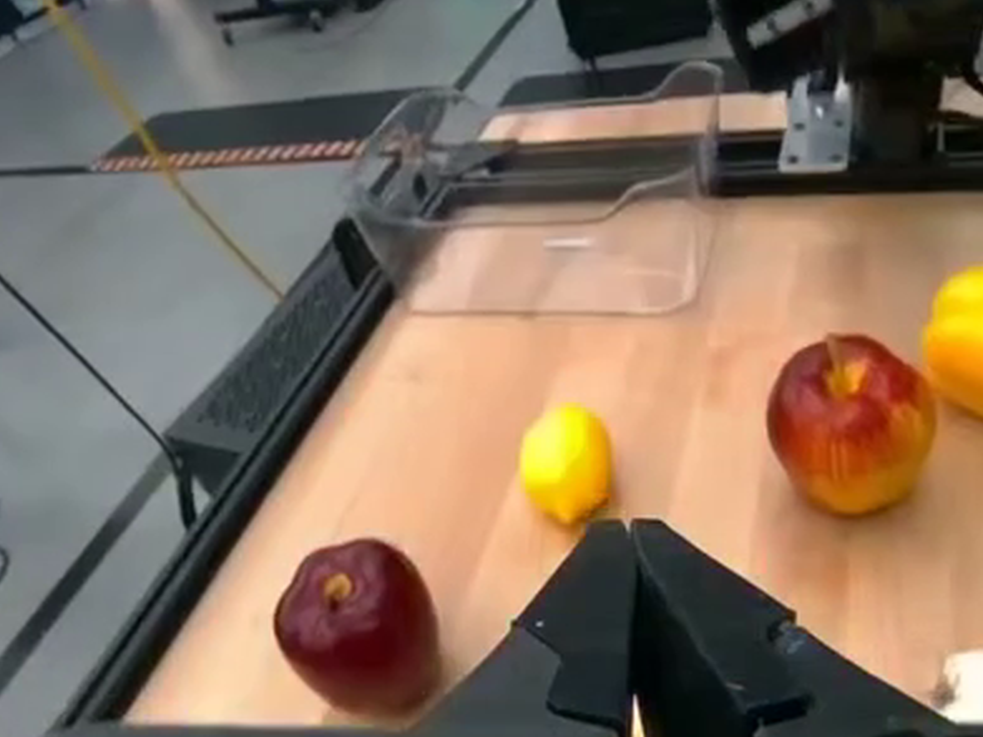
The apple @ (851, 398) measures 0.078 m across.
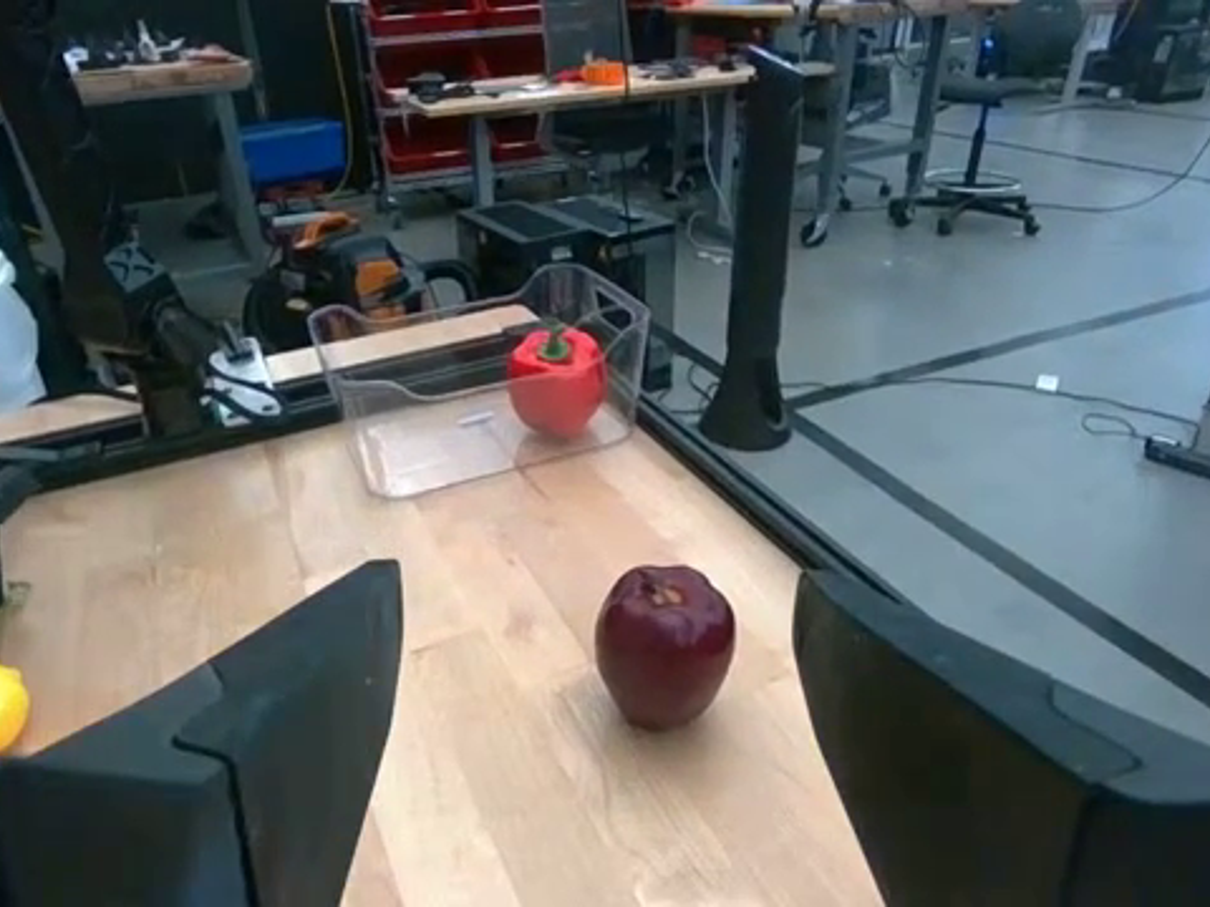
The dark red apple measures 0.067 m across.
